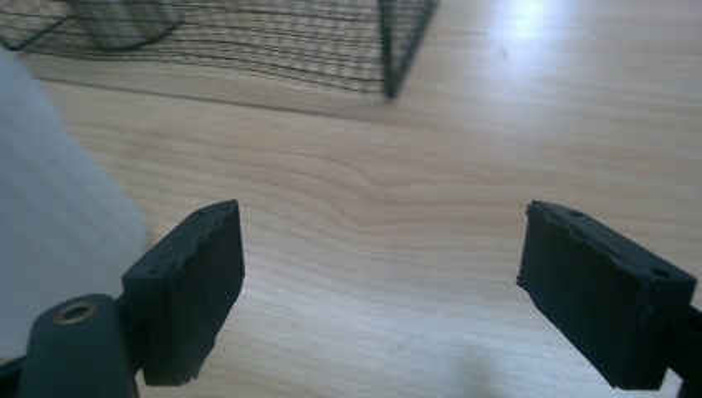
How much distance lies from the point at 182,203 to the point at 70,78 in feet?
0.668

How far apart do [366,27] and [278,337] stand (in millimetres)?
248

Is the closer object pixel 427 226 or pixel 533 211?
pixel 533 211

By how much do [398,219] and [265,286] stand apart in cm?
6.8

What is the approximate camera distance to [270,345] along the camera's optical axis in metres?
0.142

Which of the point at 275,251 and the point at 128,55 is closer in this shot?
the point at 275,251

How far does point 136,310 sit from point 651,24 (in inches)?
13.14

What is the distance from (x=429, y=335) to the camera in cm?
13.8

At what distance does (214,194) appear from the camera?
7.71 inches

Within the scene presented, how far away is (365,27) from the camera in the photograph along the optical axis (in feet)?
0.957

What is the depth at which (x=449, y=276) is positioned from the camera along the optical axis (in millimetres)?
152

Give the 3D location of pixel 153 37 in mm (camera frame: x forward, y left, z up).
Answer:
(319, 176, 144)

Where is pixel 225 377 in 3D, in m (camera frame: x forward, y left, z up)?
(0.137, 0.047, -0.068)

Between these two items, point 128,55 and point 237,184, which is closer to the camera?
point 237,184

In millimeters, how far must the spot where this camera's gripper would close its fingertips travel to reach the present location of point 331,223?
66

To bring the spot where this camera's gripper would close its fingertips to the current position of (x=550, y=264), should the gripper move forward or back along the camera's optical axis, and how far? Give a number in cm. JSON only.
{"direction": "back", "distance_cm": 3.2}

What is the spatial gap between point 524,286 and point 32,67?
42.3 cm

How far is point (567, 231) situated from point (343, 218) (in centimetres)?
11.2

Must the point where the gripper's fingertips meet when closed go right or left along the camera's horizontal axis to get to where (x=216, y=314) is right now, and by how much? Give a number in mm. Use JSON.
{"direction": "left", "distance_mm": 37}

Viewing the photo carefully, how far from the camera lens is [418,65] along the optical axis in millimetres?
248

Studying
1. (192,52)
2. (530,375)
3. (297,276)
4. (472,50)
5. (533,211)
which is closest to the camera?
(533,211)

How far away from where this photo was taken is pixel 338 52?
0.892 feet

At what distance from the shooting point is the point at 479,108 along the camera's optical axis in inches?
8.42

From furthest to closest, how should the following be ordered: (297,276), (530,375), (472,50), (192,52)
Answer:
(192,52) → (472,50) → (297,276) → (530,375)

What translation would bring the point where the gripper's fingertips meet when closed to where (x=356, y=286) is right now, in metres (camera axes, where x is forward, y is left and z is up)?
(0.041, 0.006, -0.031)

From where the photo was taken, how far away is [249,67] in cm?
27.4

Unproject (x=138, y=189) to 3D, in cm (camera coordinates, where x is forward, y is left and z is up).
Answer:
(20.5, 12.2, 0.5)
